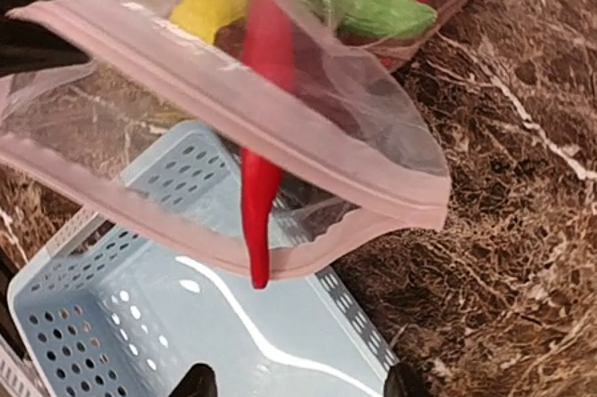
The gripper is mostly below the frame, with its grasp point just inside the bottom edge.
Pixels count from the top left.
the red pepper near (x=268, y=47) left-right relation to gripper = Left
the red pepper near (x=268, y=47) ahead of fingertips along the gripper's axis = 0.130 meters
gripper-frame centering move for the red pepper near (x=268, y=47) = Left: 0.014 meters, up: 0.046 meters
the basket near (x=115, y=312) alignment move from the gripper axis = Left: 0.152 meters, down: 0.175 meters
